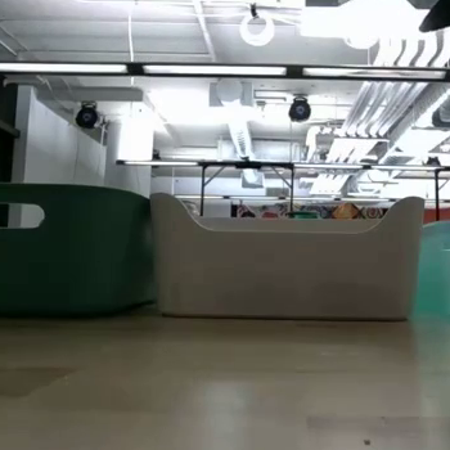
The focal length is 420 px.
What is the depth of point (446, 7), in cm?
41.1
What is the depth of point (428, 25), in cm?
40.6
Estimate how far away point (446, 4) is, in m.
0.413
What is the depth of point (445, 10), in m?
0.409
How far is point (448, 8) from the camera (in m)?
0.410
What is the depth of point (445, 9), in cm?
41.0
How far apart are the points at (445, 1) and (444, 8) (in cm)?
1.0
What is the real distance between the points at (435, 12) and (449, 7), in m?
0.014
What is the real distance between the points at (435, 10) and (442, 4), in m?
0.011
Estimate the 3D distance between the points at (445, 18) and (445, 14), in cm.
0.5
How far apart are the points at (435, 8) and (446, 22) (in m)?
0.019
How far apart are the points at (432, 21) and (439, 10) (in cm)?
1.5
